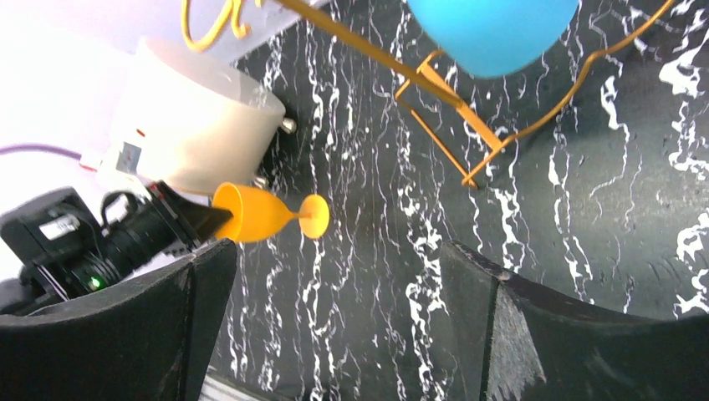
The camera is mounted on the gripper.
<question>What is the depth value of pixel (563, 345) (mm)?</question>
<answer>64 millimeters</answer>
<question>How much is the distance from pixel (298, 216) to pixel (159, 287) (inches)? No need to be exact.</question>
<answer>21 inches</answer>
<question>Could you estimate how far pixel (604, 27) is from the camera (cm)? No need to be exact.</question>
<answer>36 centimeters</answer>
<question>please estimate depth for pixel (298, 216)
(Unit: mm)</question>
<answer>628 millimeters</answer>
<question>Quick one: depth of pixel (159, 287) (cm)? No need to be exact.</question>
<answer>9 centimeters</answer>
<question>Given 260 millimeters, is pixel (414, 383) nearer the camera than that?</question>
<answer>no</answer>
